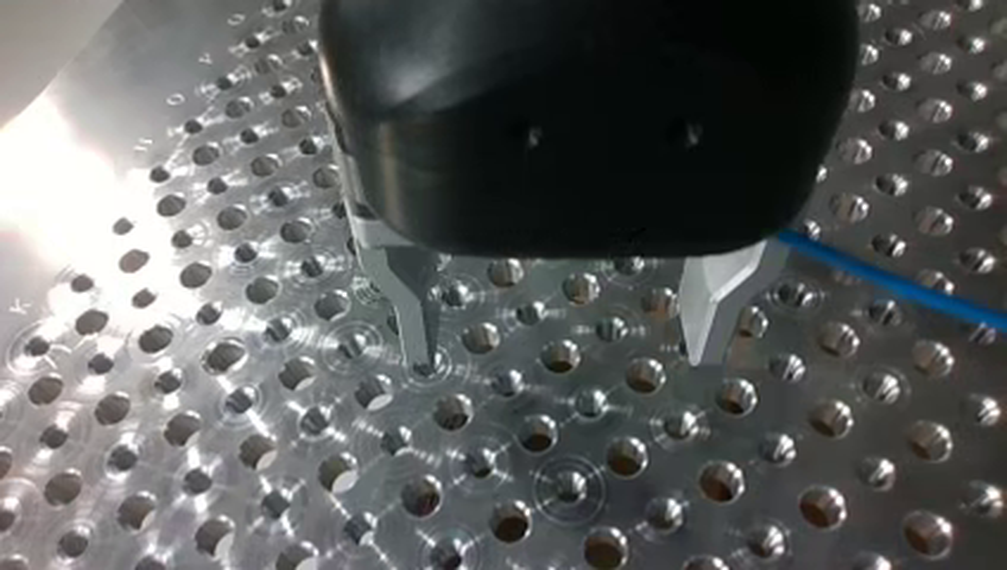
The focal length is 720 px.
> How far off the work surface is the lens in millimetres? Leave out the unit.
153
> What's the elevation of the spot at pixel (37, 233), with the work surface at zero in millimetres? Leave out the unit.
0
